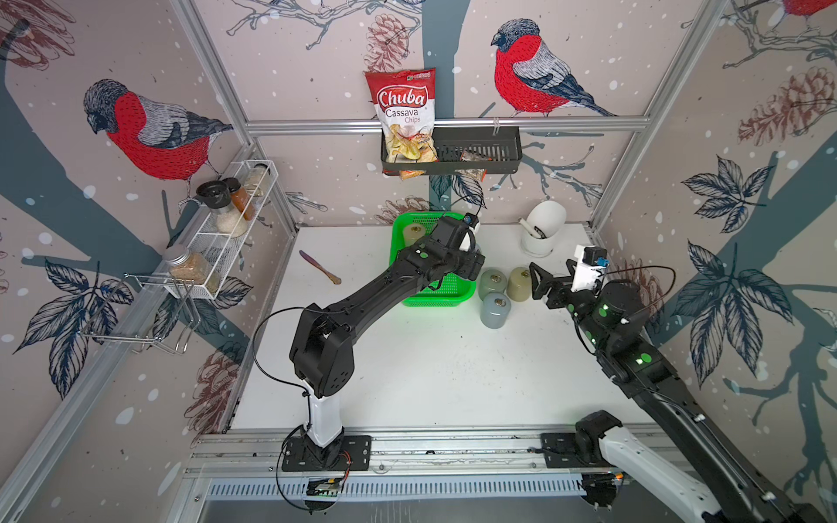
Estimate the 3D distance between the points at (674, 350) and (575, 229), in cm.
50.0
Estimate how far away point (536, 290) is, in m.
0.64
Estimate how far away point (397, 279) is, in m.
0.56
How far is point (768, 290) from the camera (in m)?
0.64
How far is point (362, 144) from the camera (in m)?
1.01
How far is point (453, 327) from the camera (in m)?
0.96
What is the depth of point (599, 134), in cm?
101.5
